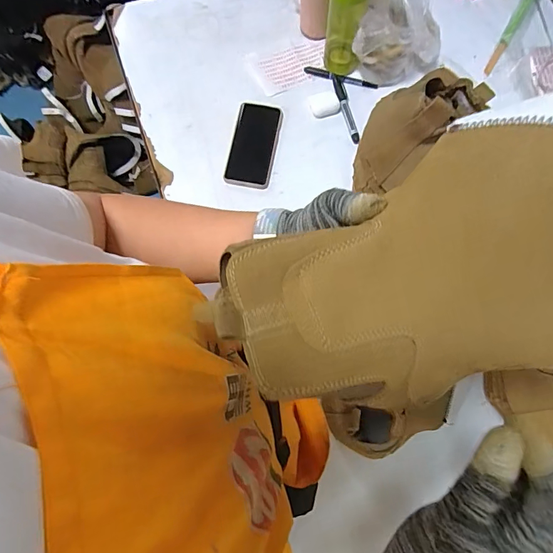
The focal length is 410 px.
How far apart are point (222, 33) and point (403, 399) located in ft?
2.786

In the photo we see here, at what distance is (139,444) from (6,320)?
0.090 m

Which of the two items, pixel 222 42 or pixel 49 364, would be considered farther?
pixel 222 42

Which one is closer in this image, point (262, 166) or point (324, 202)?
point (324, 202)

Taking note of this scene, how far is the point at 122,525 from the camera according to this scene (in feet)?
0.628

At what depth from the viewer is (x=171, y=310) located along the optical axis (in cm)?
28.1

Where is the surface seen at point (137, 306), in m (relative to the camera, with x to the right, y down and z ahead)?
(-0.086, 0.020, 0.260)

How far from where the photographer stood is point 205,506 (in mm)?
232

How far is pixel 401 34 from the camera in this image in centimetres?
68.1

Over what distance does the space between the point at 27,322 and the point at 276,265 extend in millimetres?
129

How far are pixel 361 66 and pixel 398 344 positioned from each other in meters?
0.747

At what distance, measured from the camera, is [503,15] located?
877mm

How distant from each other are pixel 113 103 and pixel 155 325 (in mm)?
1411

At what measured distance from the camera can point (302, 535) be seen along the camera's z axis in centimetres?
56.7

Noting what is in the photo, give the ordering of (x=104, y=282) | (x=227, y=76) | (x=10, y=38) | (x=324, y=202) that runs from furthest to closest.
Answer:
(x=10, y=38) > (x=227, y=76) > (x=324, y=202) > (x=104, y=282)

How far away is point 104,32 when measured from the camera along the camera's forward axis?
4.570ft

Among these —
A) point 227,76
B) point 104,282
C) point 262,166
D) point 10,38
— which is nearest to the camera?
point 104,282

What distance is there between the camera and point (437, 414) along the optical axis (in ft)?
1.889

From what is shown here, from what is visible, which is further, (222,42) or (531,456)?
(222,42)

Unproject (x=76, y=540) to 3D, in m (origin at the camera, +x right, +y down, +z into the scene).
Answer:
(-0.084, 0.112, 0.172)

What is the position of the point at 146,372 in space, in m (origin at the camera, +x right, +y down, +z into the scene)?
(-0.076, 0.058, 0.243)

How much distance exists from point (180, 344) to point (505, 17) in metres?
1.019

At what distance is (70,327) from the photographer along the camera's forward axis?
217 mm
